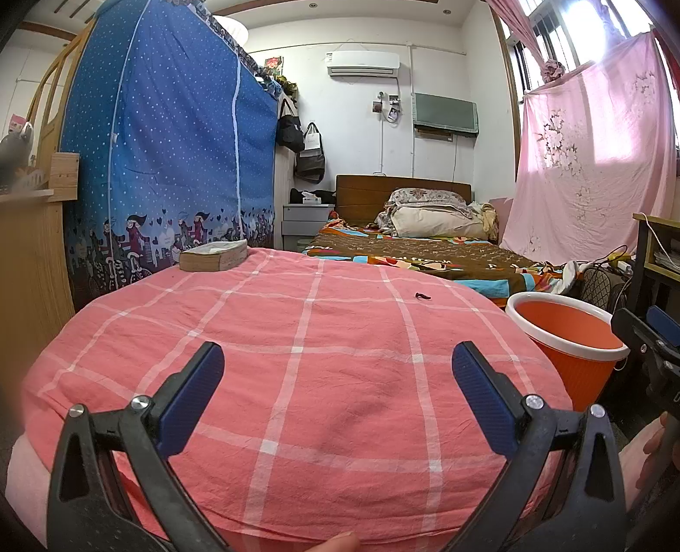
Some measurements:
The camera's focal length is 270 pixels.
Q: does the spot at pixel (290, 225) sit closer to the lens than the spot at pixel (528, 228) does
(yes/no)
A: no
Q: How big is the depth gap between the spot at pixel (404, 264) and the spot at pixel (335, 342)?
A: 2.0 ft
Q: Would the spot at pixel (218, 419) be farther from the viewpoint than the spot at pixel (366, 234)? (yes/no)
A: no
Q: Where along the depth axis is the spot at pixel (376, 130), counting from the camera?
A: 8.1 ft
